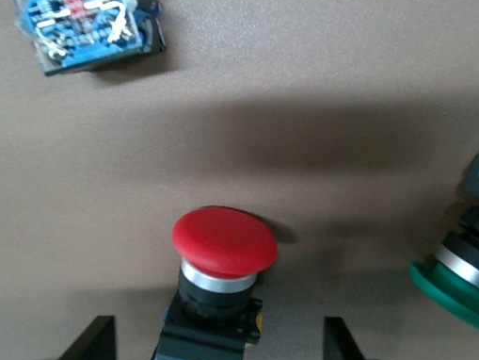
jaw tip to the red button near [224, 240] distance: 2.0 in
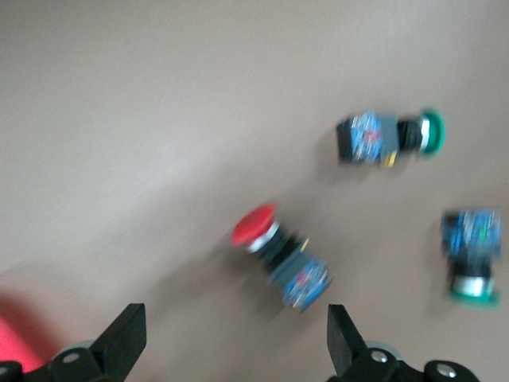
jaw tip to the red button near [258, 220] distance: 3.2 in
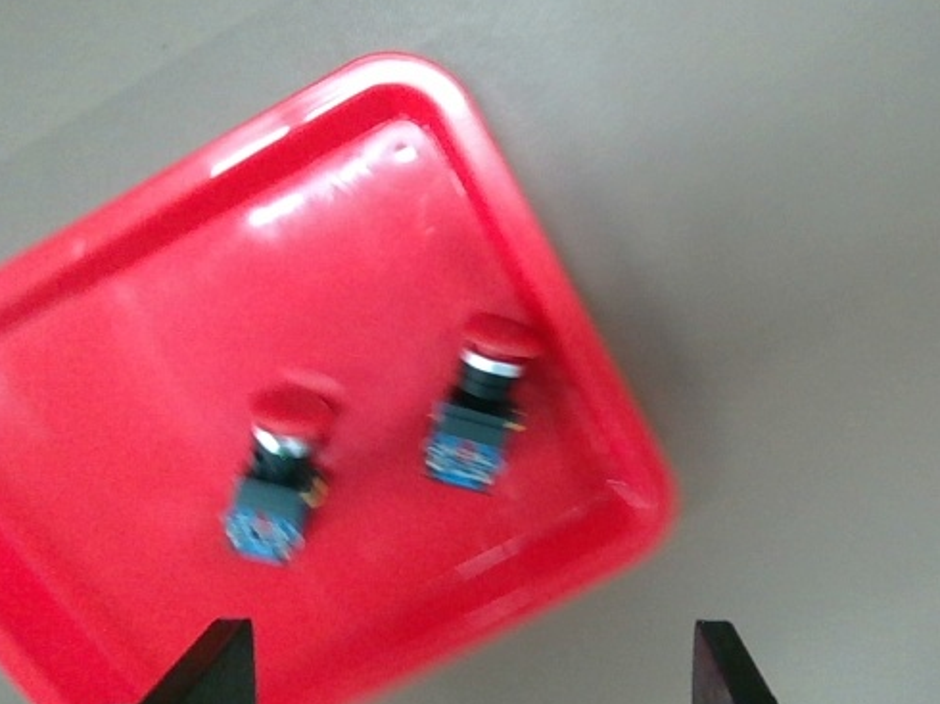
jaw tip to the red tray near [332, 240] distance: 9.2 in
